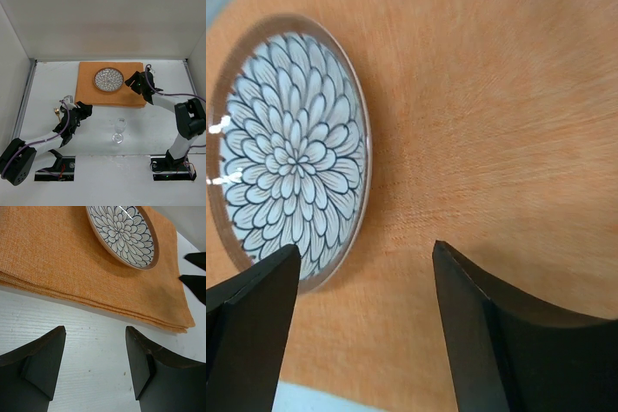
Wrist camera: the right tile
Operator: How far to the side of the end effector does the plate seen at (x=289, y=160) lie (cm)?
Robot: left: 6.7cm
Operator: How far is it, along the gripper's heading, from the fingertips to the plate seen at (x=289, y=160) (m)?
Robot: approx. 0.129m
